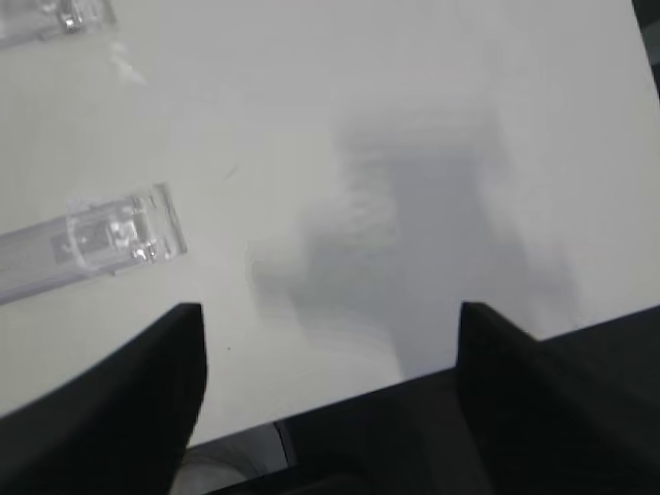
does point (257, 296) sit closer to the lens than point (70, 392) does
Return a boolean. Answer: false
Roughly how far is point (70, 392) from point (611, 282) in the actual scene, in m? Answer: 0.270
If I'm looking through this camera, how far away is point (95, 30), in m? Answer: 0.256
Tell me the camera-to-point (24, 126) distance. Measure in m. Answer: 0.256
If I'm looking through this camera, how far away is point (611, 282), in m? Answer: 0.271
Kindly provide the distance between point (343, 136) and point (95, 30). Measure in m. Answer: 0.136
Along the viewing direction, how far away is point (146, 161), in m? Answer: 0.259
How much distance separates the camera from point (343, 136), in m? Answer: 0.264
